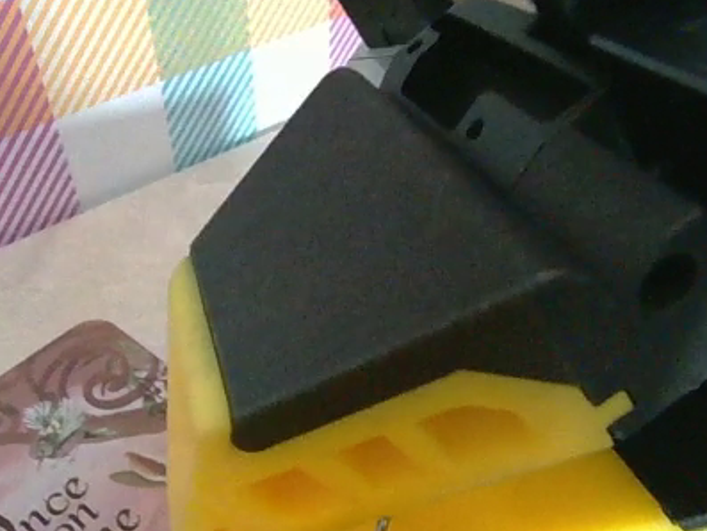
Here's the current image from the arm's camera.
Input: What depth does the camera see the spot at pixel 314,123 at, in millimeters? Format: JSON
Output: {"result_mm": 98}
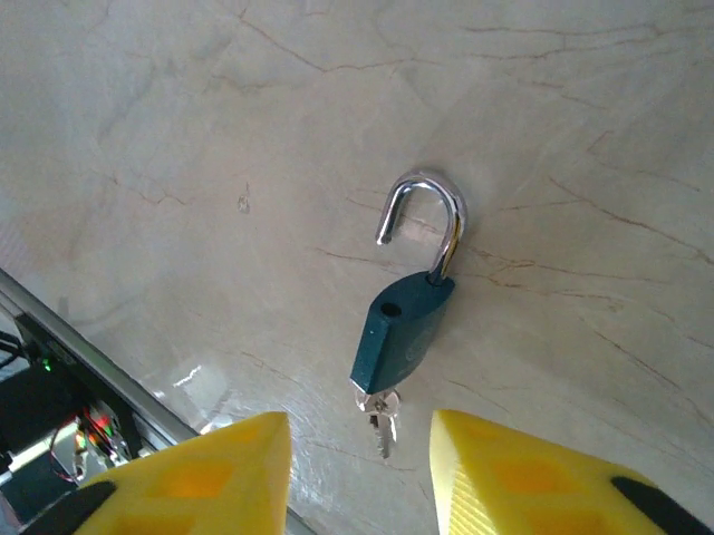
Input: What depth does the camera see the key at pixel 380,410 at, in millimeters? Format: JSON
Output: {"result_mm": 140}
